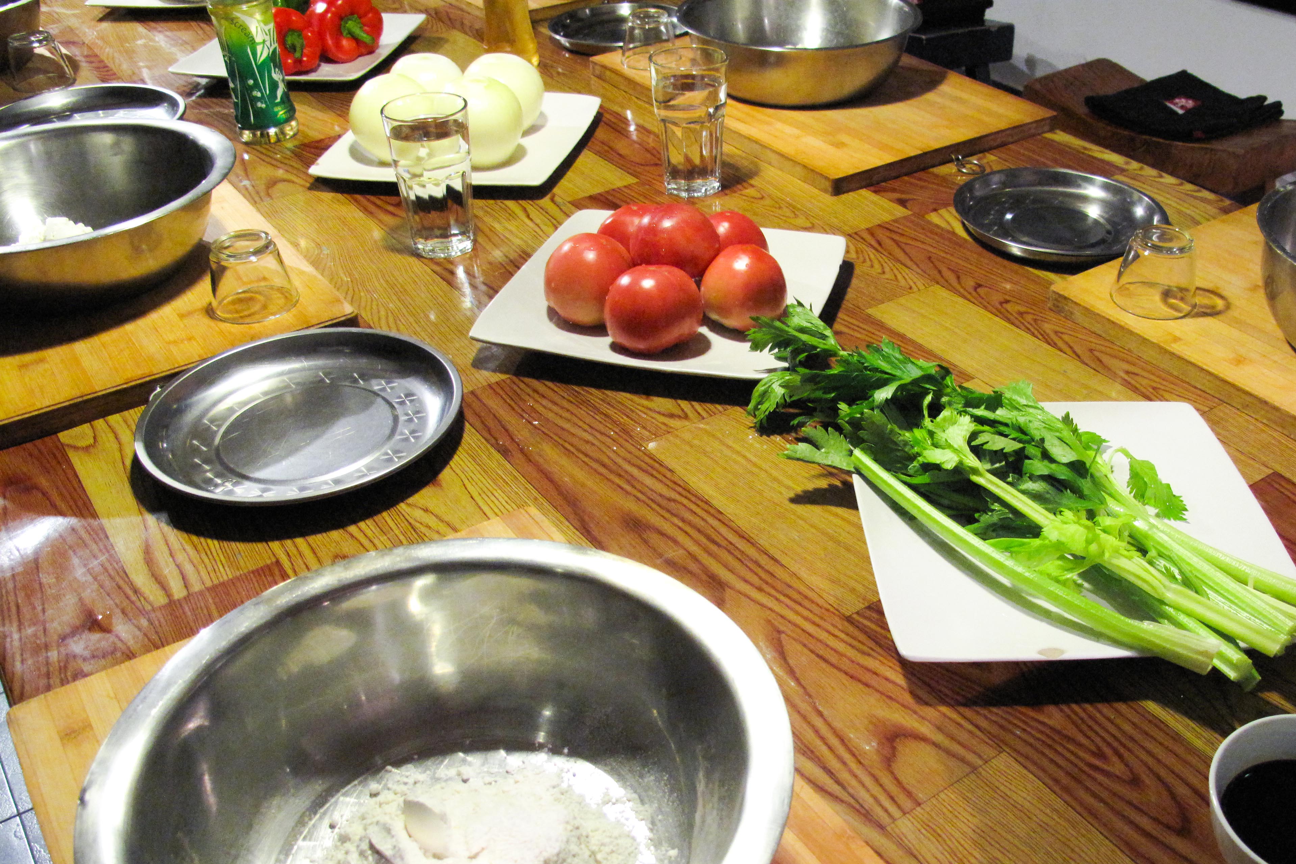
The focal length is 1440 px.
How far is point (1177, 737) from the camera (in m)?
0.718
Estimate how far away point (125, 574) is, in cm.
81.8
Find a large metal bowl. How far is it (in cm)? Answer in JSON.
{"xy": [391, 707], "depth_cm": 67.2}
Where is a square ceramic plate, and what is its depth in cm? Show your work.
Pixel: (1016, 631)
Edges: (888, 616), (1237, 470)
Span in the image = sqrt((1237 - 888)^2 + (616 - 470)^2) = 378 px
True span: about 20.4 cm
Distance = focal length * true span / span in the image = 1440 * 20.4 / 378 = 77.7 cm
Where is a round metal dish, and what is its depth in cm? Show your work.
Pixel: (299, 416)
Edges: (134, 449), (460, 384)
Span in the image = sqrt((460 - 134)^2 + (449 - 384)^2) = 332 px
True span: about 21.2 cm
Distance = focal length * true span / span in the image = 1440 * 21.2 / 332 = 92.0 cm
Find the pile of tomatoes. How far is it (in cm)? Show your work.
Pixel: (664, 275)
Edges: (545, 281), (780, 269)
Span in the image = sqrt((780 - 545)^2 + (281 - 269)^2) = 235 px
True span: about 16.0 cm
Distance = focal length * true span / span in the image = 1440 * 16.0 / 235 = 98.0 cm
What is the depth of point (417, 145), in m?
1.100
